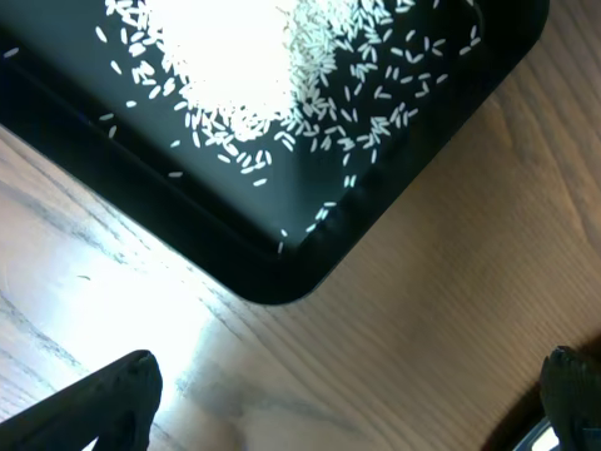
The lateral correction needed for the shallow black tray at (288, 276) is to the left.
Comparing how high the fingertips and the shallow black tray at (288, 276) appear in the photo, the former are lower.
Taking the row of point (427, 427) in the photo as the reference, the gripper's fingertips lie above it.
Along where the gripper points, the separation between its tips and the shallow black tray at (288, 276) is 4 inches.
